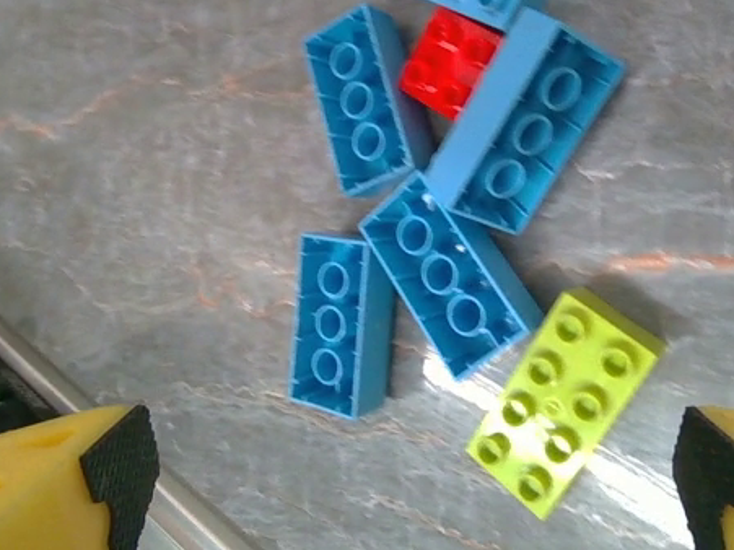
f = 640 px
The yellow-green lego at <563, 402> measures 3.1 cm across.
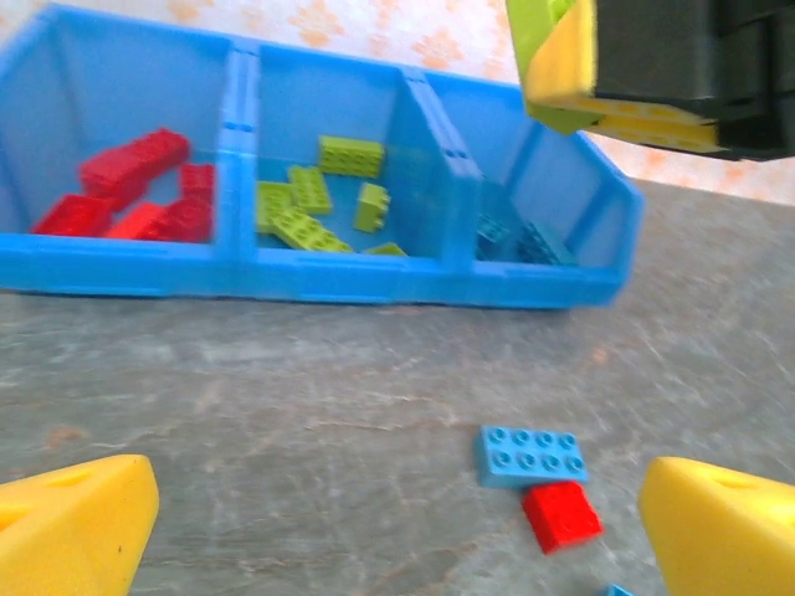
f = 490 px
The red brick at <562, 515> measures 3.6 cm across.
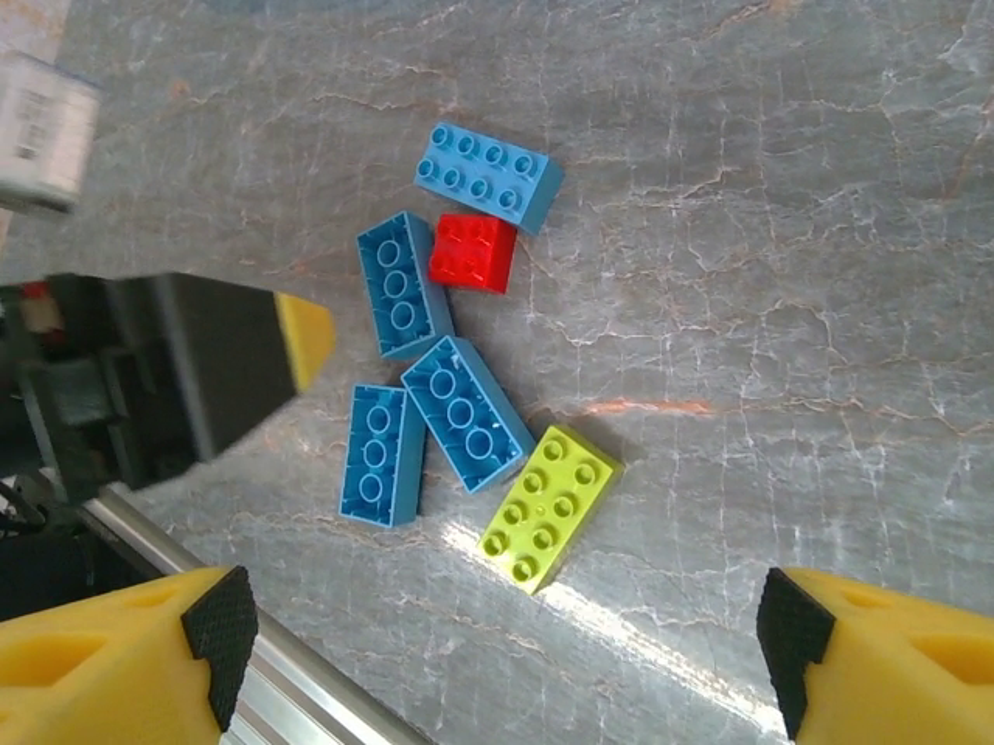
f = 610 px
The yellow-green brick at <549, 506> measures 3.2 cm across.
